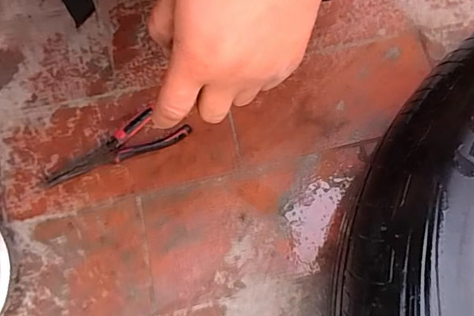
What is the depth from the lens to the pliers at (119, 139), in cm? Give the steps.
Opposite edges: (43, 182), (191, 127)
Actual size parallel to the image plane: about 21.1 cm
Size in pixels = sqrt((191 - 43)^2 + (182 - 127)^2) = 158 px
Focal length: about 430 px
Depth = focal length * actual size / size in pixels = 430 * 21.1 / 158 = 57.4 cm
